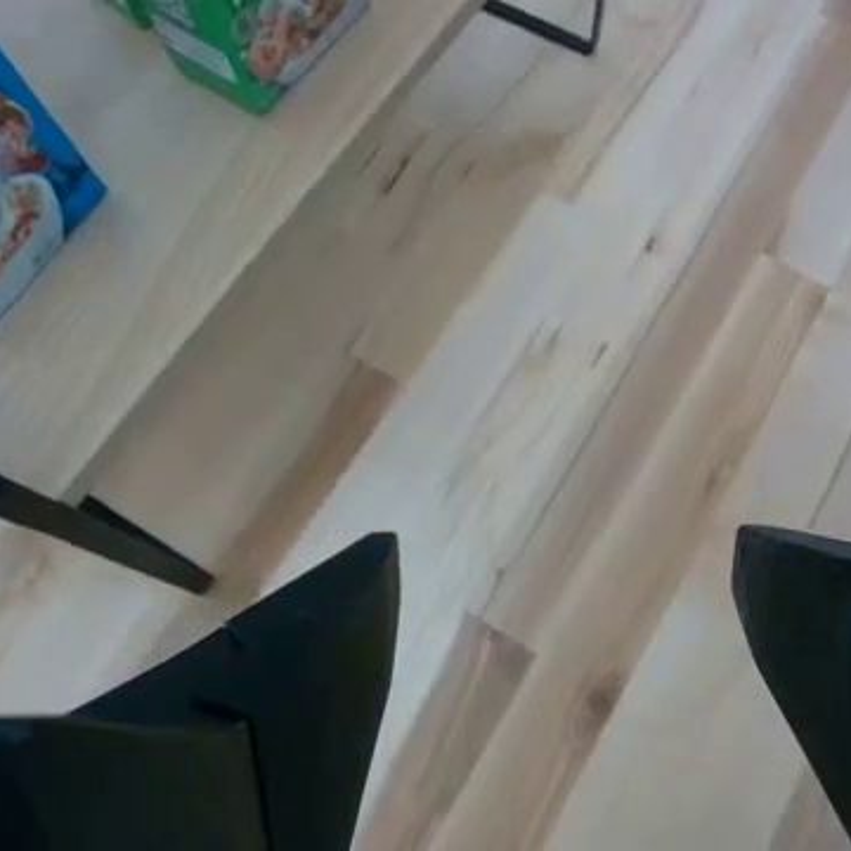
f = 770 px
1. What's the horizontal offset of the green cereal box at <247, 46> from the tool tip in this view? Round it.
Something like 0.10 m left.
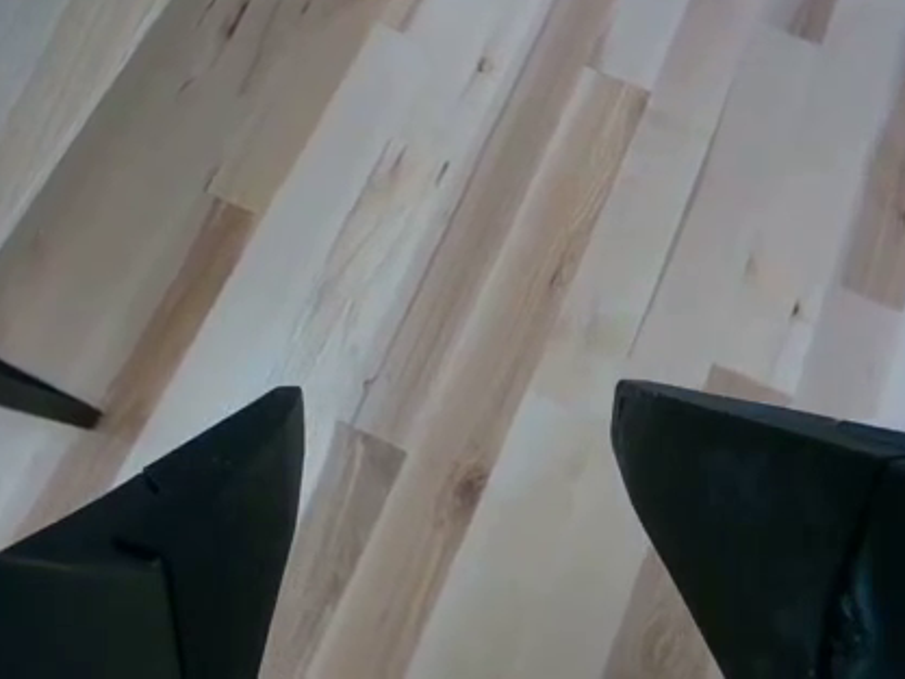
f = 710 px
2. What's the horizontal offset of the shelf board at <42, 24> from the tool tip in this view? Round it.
Something like 0.14 m left.
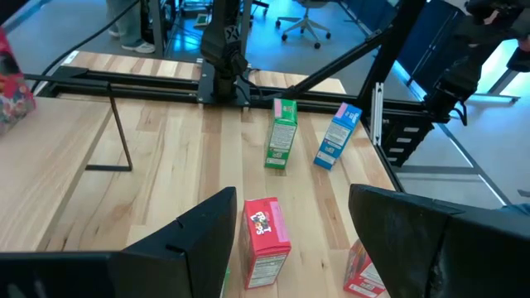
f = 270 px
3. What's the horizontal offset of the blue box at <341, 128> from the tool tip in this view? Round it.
Something like 0.13 m right.
